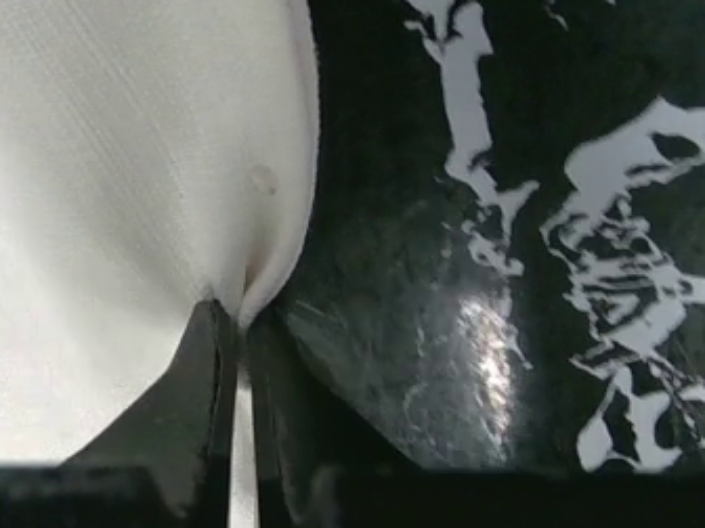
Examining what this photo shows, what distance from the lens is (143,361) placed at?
0.159m

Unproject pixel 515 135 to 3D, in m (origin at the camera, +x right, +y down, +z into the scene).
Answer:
(0.025, -0.020, 0.130)

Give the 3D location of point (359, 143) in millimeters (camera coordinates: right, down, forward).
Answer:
(1, -19, 131)

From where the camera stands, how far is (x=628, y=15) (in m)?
0.118

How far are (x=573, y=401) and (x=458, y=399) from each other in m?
0.022

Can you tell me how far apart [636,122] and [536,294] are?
0.036 meters

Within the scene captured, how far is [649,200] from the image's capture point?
0.138 m

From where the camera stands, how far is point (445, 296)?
15.0 cm

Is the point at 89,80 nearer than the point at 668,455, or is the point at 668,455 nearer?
the point at 89,80

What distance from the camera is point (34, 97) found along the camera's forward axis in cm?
12.3

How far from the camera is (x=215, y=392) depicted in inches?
3.93

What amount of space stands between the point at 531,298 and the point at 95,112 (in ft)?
0.269

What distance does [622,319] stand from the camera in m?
0.154

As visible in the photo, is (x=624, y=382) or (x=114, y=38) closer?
(x=114, y=38)

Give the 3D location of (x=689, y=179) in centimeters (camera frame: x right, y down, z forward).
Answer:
(5.3, -1.4, 13.5)

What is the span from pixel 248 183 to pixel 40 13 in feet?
0.136

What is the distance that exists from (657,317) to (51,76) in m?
0.112

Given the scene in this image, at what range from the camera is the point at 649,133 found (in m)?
0.130

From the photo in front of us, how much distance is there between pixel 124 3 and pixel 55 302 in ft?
0.201

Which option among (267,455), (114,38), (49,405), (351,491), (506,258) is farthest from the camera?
(49,405)

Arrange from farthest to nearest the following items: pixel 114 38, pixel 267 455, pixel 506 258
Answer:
pixel 506 258, pixel 114 38, pixel 267 455

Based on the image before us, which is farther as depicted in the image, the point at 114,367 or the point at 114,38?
the point at 114,367

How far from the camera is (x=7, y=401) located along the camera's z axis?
0.167 metres
